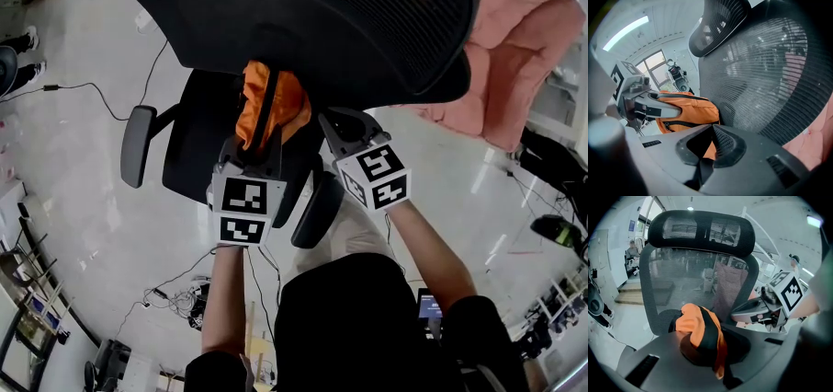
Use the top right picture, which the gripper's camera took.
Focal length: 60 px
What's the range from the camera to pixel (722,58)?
175 millimetres.
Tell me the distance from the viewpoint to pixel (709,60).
247 millimetres.
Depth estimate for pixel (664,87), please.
2342 millimetres.
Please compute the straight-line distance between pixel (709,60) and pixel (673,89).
3077 millimetres.
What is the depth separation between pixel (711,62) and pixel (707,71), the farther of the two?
45 millimetres.
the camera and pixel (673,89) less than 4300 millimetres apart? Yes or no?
Yes.
